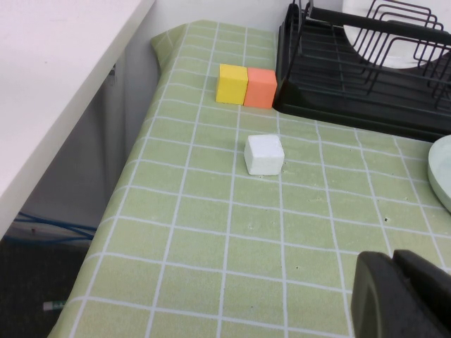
A scan reads the image's pixels row by row starting from the bottom. Which does it reach first, the small white cube at (263, 151) or the orange block at (262, 84)?
A: the small white cube
B: the orange block
=> A
Which side of the image has the rack at (328, 81) in it, right or left?
A: left
B: right
=> B
Which border of the frame, right or left, lies nearest the plate at (402, 55)?
A: right
B: left
=> A
